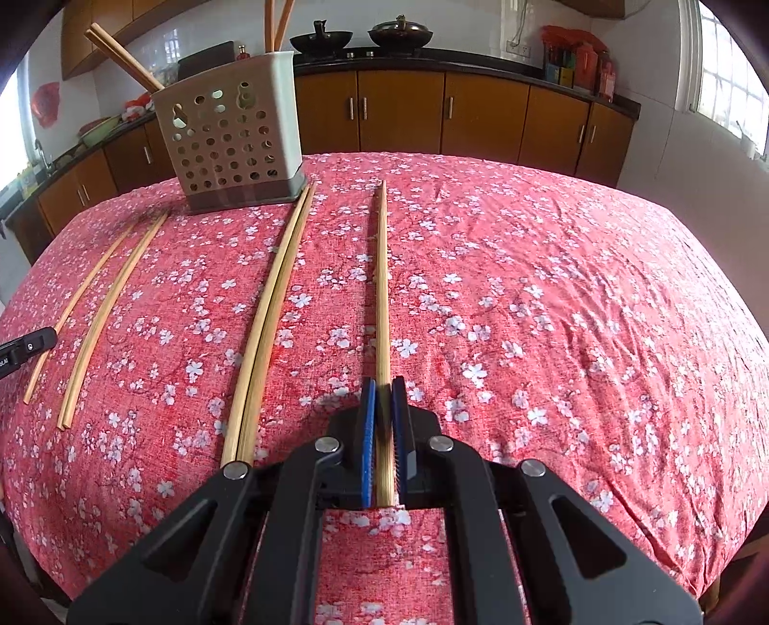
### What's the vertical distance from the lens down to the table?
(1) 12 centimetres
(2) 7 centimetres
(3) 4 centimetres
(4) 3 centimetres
(1)

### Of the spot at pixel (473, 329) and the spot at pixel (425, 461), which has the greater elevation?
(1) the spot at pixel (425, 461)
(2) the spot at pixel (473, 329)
(1)

